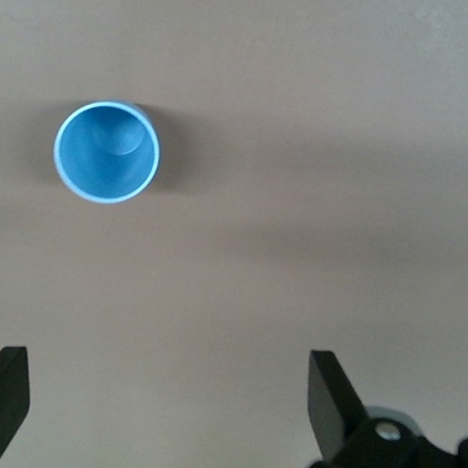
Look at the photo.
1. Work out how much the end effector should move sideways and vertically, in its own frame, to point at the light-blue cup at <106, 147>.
8.1 cm to the left; 6.2 cm up.
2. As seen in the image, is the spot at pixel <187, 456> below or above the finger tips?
Below.
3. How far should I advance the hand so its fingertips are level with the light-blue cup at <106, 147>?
30.9 cm.
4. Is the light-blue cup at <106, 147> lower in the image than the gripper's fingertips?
No.
